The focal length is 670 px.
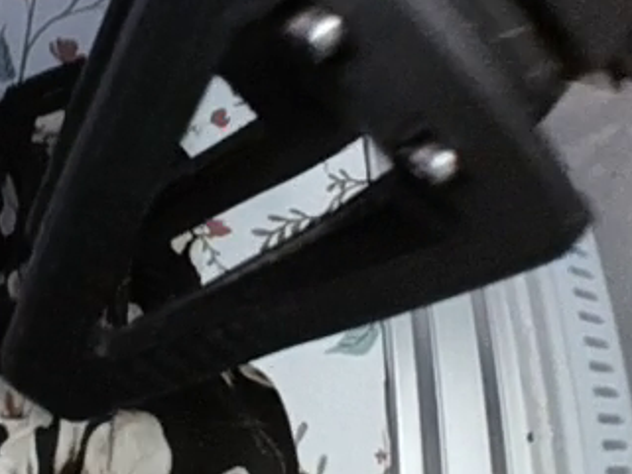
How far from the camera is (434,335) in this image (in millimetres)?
228

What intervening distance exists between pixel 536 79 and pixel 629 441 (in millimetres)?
236

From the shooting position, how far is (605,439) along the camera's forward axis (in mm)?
246

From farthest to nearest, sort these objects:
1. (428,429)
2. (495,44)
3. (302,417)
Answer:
(428,429) → (302,417) → (495,44)

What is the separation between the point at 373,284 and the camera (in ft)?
0.268

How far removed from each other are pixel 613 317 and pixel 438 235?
24.3 cm

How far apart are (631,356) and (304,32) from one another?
10.71 inches

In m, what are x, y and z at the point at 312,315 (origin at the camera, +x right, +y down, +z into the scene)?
(0.000, 0.010, 0.084)

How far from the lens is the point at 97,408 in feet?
0.292

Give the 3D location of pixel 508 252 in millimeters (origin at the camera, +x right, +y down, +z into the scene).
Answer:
(23, 2, 77)

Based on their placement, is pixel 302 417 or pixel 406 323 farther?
pixel 406 323

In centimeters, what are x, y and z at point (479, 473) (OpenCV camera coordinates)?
(5.5, 7.8, 21.0)

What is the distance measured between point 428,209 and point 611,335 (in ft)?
0.786

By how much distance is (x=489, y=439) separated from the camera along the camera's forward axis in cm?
21.9

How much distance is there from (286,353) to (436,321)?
0.062 metres

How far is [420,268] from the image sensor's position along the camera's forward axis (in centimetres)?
8.0

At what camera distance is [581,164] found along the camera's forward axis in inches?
13.18

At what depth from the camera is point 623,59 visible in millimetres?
73

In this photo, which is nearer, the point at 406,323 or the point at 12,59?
the point at 12,59

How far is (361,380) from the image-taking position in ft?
0.671

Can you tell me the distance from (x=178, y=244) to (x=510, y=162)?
0.136 m

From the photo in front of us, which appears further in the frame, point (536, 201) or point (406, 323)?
point (406, 323)

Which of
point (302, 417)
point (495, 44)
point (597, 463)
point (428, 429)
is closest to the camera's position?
point (495, 44)
